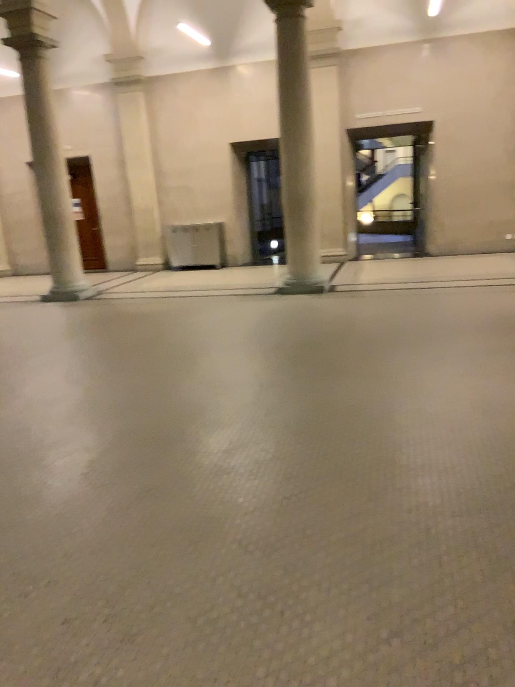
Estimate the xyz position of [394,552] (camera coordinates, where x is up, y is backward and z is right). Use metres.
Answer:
(-0.93, -2.47, 0.59)

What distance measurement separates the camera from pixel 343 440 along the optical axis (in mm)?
3623

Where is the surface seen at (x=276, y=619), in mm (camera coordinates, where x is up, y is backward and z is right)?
(-1054, -2129, 74)

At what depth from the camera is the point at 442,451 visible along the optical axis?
3.38 m

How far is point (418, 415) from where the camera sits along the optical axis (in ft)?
12.8

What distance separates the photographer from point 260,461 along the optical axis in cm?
341

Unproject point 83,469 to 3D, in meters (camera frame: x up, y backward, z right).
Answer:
(-0.81, -3.47, -1.05)

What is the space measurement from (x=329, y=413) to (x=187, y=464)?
114cm

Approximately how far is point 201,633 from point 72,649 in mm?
464

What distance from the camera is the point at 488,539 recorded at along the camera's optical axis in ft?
8.28

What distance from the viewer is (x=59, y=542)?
2.74 meters

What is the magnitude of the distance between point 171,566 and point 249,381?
2488mm

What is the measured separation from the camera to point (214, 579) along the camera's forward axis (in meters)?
2.38

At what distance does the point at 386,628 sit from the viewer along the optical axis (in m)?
2.06

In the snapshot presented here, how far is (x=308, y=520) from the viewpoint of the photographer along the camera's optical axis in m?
2.76

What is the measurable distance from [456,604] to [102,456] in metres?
2.29

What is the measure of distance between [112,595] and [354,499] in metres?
1.25

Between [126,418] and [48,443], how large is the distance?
58 centimetres
